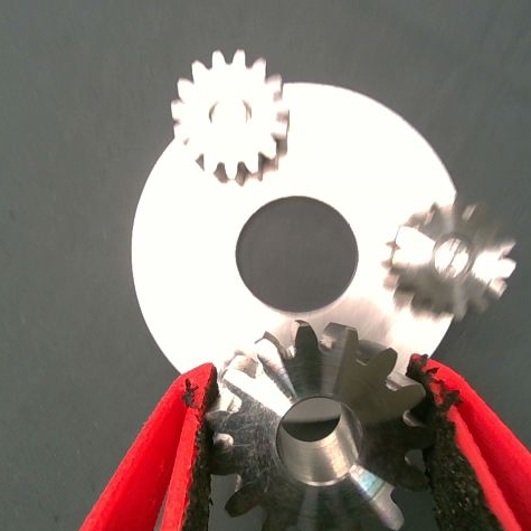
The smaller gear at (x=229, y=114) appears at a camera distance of 15.5 centimeters.
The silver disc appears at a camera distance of 18.1 centimeters.
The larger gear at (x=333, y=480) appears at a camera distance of 7.6 centimeters.
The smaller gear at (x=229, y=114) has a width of 4.4 centimeters.
